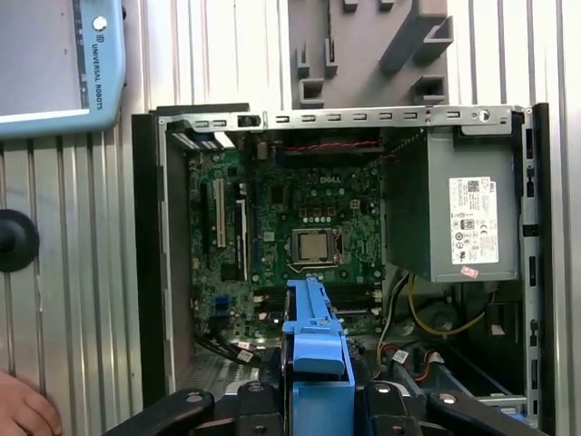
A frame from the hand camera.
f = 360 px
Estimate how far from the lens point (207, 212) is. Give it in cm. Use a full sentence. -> The camera depth at point (207, 212) is 45.4 cm.
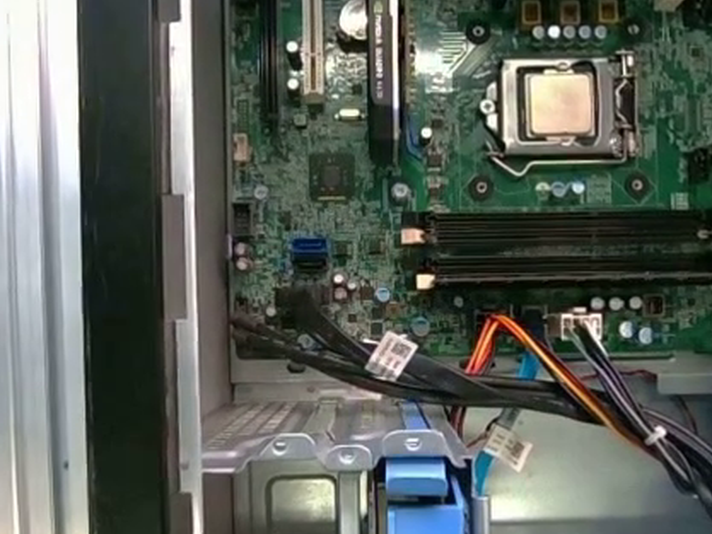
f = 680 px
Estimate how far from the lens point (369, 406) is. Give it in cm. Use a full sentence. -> The camera depth at point (369, 406) is 26.5 cm.
